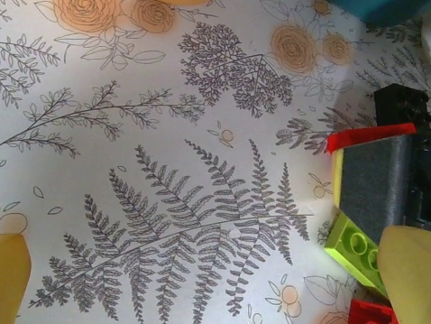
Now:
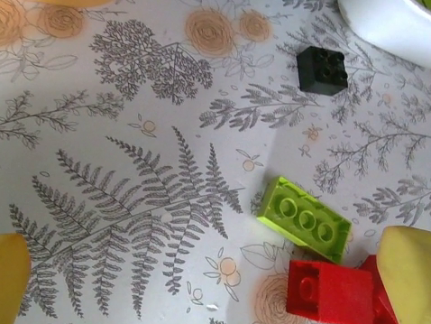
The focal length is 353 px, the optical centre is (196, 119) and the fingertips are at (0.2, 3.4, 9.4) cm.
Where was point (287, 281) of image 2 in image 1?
[347, 321]
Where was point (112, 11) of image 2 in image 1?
[202, 13]
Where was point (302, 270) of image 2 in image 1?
[366, 312]
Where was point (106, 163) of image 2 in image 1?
[182, 167]
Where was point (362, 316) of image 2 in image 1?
out of view
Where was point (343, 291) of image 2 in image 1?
out of view
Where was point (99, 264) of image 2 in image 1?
[165, 271]
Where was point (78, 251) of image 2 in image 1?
[146, 254]
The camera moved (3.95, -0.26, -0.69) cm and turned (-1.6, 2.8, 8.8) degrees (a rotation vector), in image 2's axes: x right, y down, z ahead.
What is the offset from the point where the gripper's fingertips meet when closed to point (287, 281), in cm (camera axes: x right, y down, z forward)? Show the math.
In image 1: (347, 321)
Lens distortion: small
With the camera's turn undone = (347, 321) rotated by (1.6, -2.8, -8.8) degrees = (352, 281)
Disparity in x = 352 - 287 = 65 px
Pixels from centre = 352 - 196 = 156 px
Depth = (focal length × move right - pixels from centre × move ahead) / disparity = (353 × 3.95 - 156 × (-0.69)) / 65 = (1394.35 - (-107.64)) / 65 = 1501.99 / 65 = 23.1 cm
Right of the camera ≈ 6.1 cm
Down from the camera ≈ 10.7 cm
Offset = (right, down, depth) - fingertips = (6.1, 10.7, 23.1) - (0.2, 3.4, 9.4) = (5.9, 7.3, 13.7) cm
Between the fingers? no
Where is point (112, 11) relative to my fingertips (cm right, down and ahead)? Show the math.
In image 1: (202, 13)
Lens distortion: small
With the camera's turn undone = (202, 13) rotated by (1.6, -2.8, -8.8) degrees = (168, 4)
Disparity in x = 168 - 112 = 56 px
Pixels from centre = 168 - 196 = -28 px
Depth = (focal length × move right - pixels from centre × move ahead) / disparity = (353 × 3.95 - (-28) × (-0.69)) / 56 = (1394.35 - 19.32) / 56 = 1375.03 / 56 = 24.6 cm
Right of the camera = (x - centre x) × depth / focal length = (112 - 196) × 24.6 / 353 = -5.9 cm
Down from the camera = (y - centre y) × depth / focal length = (11 - 119) × 24.6 / 353 = -7.5 cm
Offset = (right, down, depth) - fingertips = (-5.9, -7.5, 24.6) - (0.2, 3.4, 9.4) = (-6.1, -10.9, 15.2) cm
Between the fingers? no
